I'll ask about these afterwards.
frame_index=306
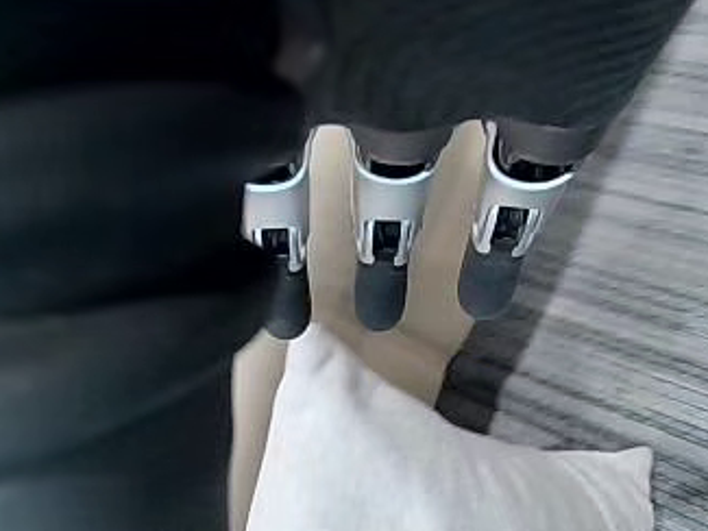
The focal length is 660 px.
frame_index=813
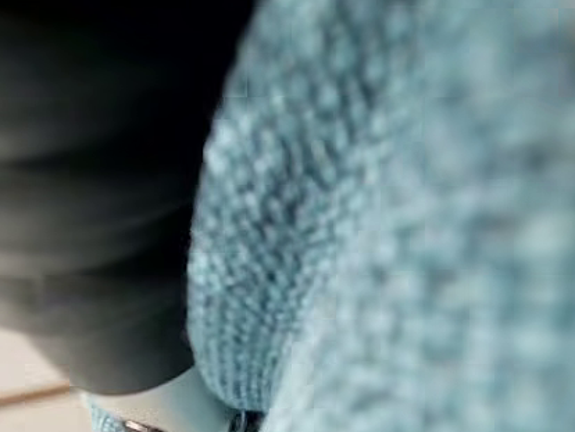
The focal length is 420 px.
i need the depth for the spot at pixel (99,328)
Approx. 71 millimetres.
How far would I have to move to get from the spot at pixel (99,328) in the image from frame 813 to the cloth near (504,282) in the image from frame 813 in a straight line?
Approx. 63 millimetres.
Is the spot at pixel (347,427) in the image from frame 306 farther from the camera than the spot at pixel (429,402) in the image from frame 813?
Yes.
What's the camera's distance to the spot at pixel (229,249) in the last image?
Approx. 54 millimetres.
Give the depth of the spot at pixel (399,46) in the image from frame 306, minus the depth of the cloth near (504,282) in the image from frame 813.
38 millimetres.
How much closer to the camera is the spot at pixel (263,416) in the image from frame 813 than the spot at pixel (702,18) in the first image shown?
511 millimetres.
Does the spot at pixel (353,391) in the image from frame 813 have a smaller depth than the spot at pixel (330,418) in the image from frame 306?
Yes.
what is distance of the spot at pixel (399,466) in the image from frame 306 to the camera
Approx. 323 millimetres.
